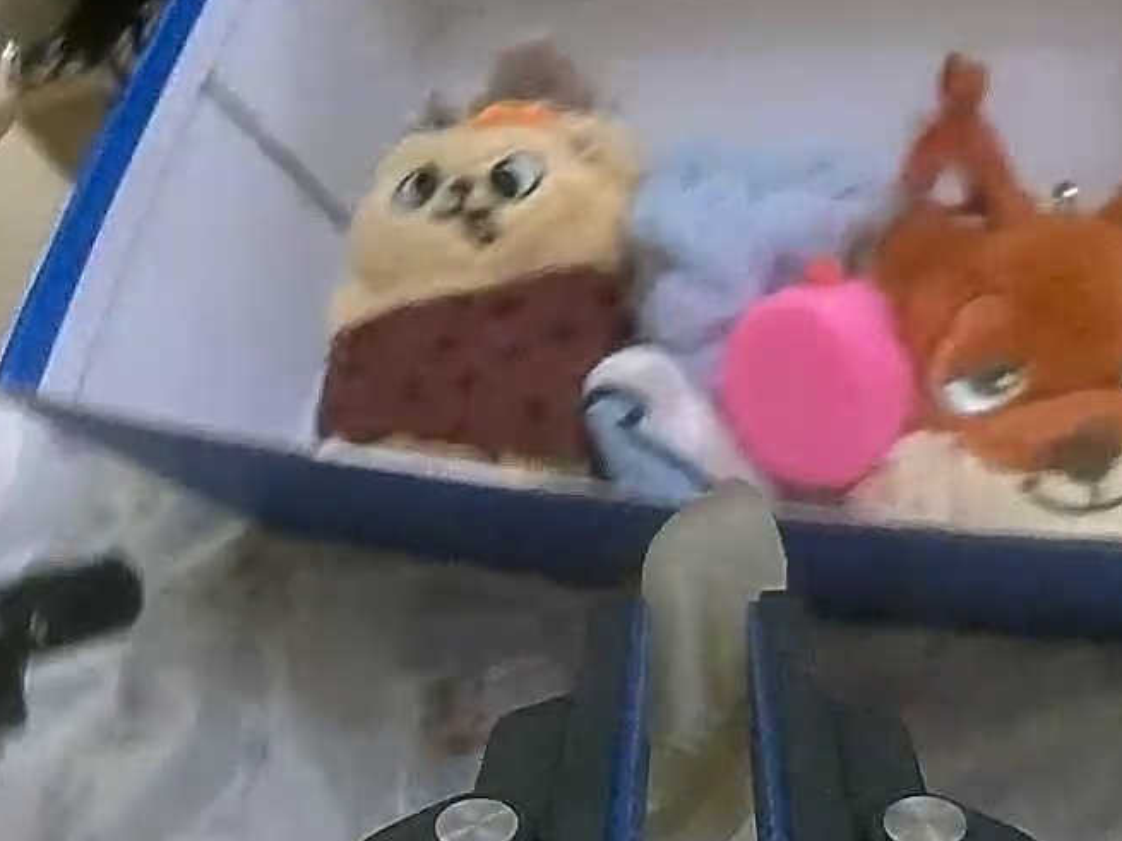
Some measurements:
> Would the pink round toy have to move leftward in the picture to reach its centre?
yes
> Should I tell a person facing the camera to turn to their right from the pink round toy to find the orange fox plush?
no
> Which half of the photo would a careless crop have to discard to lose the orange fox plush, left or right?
right
